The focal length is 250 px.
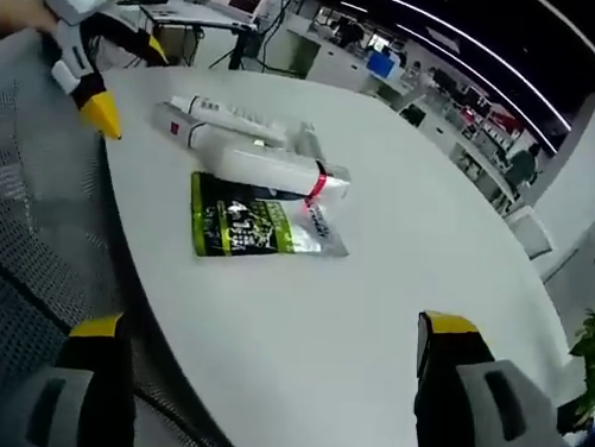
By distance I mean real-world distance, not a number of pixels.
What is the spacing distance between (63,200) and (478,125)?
527.6cm

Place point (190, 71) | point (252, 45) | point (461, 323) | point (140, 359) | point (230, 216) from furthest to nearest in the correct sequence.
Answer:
1. point (252, 45)
2. point (190, 71)
3. point (230, 216)
4. point (140, 359)
5. point (461, 323)

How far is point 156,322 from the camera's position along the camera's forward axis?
147 millimetres

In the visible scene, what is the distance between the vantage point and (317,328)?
201mm

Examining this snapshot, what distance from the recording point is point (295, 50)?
3.071m

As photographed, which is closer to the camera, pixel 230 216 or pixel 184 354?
pixel 184 354

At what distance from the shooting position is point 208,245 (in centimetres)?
20.4

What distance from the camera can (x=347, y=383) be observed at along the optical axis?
176mm

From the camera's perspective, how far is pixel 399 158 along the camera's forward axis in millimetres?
573

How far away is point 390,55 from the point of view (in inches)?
99.03

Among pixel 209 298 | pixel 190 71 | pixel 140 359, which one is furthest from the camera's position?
pixel 190 71

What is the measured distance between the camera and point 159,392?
0.117 metres

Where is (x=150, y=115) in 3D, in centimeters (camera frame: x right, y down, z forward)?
(-21.0, -15.3, 29.0)

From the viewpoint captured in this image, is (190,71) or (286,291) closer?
(286,291)

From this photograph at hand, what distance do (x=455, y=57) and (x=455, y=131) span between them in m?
2.974

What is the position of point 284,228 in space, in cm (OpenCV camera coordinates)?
(-1.3, 0.5, 25.4)

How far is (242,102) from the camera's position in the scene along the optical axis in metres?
0.424

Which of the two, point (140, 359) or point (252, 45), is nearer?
point (140, 359)

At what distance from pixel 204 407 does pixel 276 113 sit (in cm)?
46.5

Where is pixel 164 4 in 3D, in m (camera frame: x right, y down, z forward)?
(-0.391, -0.670, 0.457)

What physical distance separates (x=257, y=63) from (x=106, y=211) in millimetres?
3831

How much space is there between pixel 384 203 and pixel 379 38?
18.239 feet

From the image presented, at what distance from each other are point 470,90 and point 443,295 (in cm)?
510.8
